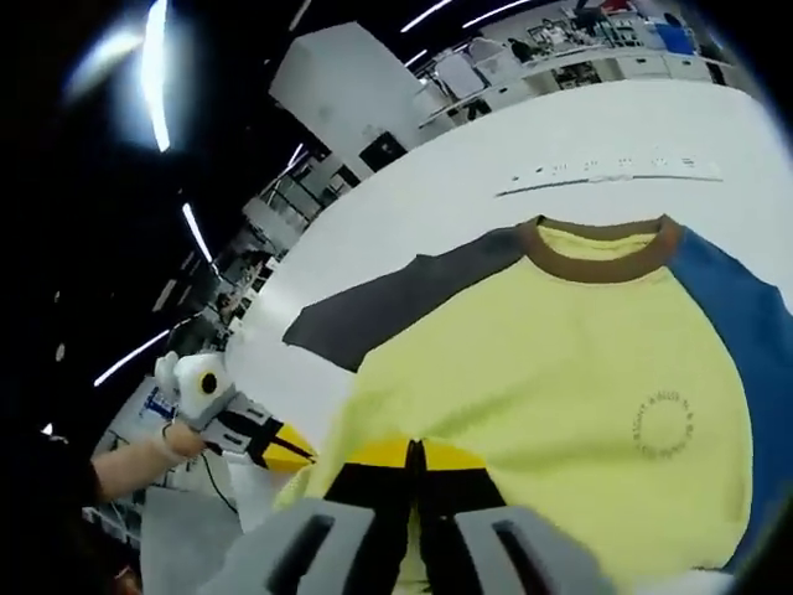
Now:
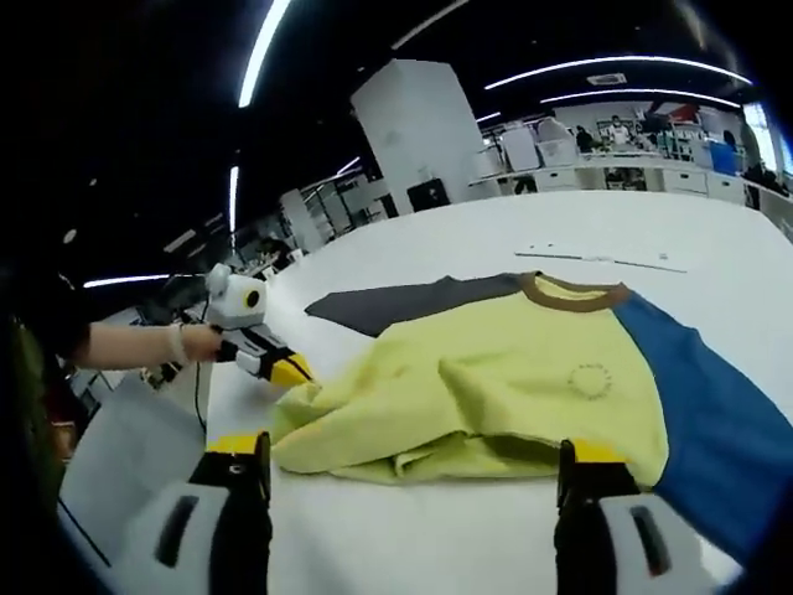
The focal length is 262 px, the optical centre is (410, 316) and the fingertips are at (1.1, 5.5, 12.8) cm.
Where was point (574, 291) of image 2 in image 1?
[604, 241]
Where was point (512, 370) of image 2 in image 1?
[548, 424]
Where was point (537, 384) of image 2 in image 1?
[590, 449]
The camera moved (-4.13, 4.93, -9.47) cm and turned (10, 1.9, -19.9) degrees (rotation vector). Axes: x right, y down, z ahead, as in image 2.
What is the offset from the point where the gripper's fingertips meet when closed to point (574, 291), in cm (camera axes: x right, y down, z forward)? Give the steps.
Match in image 1: (604, 241)
Lens distortion: noticeable, but triangulation still works here
Without the rotation = (604, 241) rotated by (-10, -1.9, 19.9) degrees = (594, 355)
Parallax in y = 355 - 291 = 64 px
Pixels from centre = 355 - 316 = 39 px
Depth = (focal length · move down - pixels from centre · move ahead) / parallax = (262 · 4.93 - 39 · (-9.47)) / 64 = (1291.66 - (-369.33)) / 64 = 1660.99 / 64 = 26.0 cm
Right of the camera ≈ 18.9 cm
Down from the camera ≈ -2.8 cm
From the fingertips = (right, down, depth) - fingertips = (18.9, -2.8, 26.0) - (1.1, 5.5, 12.8) = (17.8, -8.3, 13.2) cm
Between the fingers? no
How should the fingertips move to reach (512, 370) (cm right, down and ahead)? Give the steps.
Match in image 1: (548, 424)
Lens distortion: too large to triangulate
Estimated depth ≈ 19.8 cm
Right of the camera ≈ 8.2 cm
Down from the camera ≈ 4.4 cm
From the fingertips = (right, down, depth) - fingertips = (8.2, 4.4, 19.8) - (1.1, 5.5, 12.8) = (7.1, -1.1, 7.0) cm
Between the fingers? no
